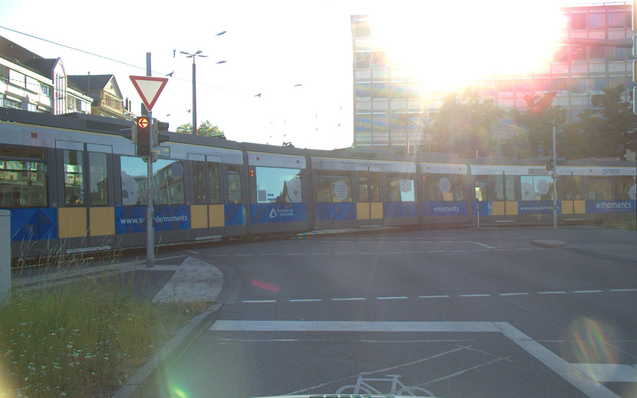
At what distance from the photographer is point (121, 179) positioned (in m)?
13.4

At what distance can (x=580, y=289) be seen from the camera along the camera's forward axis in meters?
9.12

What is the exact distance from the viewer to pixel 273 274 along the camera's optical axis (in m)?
10.8

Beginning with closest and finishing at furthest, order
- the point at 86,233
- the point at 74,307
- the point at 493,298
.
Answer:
the point at 74,307 < the point at 493,298 < the point at 86,233

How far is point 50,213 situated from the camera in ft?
38.3

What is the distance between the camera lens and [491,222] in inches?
1049

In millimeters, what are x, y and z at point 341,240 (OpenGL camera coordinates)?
(643, -1539, -19372)

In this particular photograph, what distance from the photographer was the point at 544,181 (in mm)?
27571

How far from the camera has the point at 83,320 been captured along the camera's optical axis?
5.00m

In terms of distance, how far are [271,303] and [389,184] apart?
63.6ft

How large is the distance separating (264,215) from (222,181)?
7.68 feet

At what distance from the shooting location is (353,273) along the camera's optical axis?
1110cm

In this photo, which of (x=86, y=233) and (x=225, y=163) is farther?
(x=225, y=163)

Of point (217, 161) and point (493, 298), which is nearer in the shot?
point (493, 298)

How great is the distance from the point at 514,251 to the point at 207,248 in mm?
8975

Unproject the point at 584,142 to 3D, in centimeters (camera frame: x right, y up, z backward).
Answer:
(2256, 439, -4643)

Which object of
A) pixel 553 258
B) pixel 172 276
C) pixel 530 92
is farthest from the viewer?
pixel 530 92

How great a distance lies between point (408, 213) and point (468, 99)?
111ft

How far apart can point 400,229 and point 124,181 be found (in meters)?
14.6

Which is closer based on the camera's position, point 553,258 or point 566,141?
point 553,258

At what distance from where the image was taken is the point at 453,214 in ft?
83.8

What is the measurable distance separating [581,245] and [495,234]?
15.3 feet

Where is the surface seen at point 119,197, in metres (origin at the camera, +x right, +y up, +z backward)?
(-5.07, -0.03, -13.33)
